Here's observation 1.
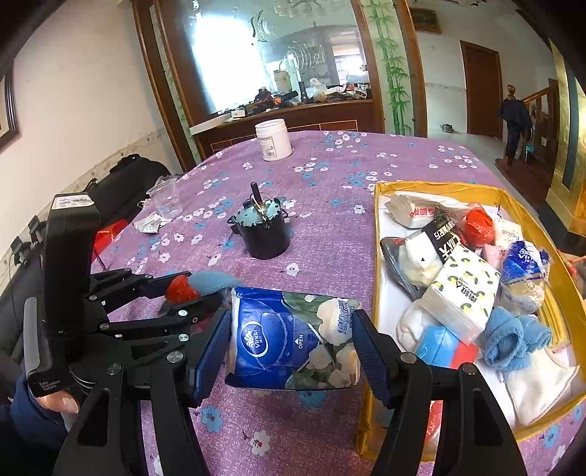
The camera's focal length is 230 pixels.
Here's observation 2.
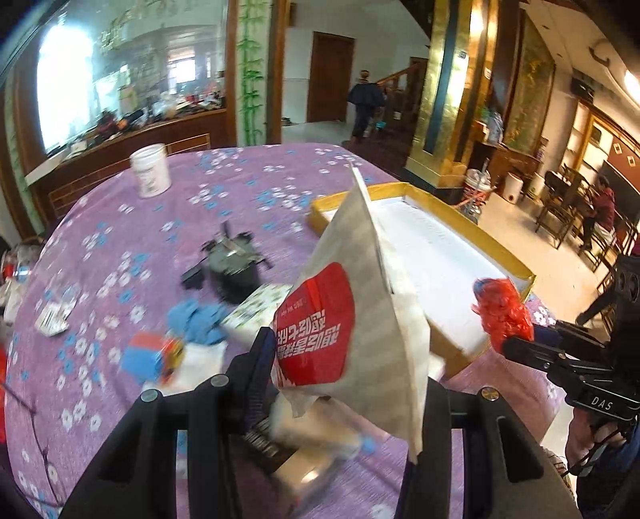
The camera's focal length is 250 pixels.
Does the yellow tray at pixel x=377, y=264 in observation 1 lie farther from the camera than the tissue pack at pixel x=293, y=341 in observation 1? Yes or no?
Yes

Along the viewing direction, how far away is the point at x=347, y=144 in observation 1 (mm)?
Around 586 millimetres

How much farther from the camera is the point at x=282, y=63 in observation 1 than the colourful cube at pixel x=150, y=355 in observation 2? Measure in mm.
867 millimetres

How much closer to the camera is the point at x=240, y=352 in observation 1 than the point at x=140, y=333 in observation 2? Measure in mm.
125 millimetres

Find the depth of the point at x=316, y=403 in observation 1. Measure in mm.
Around 142 millimetres

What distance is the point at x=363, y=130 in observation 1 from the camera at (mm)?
Around 1060 millimetres

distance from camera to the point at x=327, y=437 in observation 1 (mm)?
Around 119 millimetres

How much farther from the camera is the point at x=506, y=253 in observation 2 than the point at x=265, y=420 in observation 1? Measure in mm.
179 millimetres

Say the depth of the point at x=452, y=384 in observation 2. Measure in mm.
Around 211 millimetres

